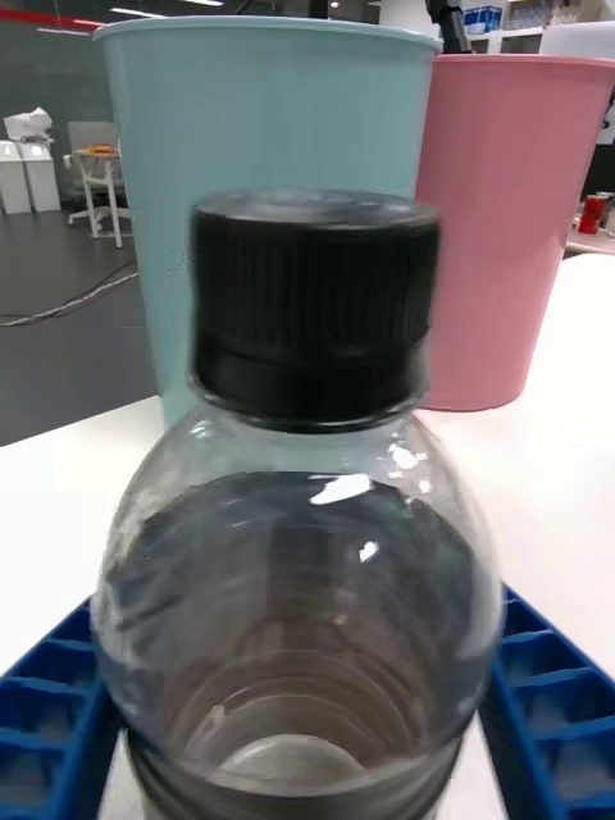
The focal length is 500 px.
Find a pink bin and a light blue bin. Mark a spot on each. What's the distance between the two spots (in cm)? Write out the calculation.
Pink bin: pixel (514, 218), depth ≈ 30.4 cm
Light blue bin: pixel (258, 153), depth ≈ 19.9 cm
Gap in the image plane ≈ 14.7 cm
Depth gap = 30.4 - 19.9 = 10.5 cm
Distance = √(gap in the image plane² + depth gap²) = √(14.7² + 10.5²) = 18.1 cm
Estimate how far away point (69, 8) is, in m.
5.393
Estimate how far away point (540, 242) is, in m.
0.319
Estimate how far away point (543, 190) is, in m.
0.298
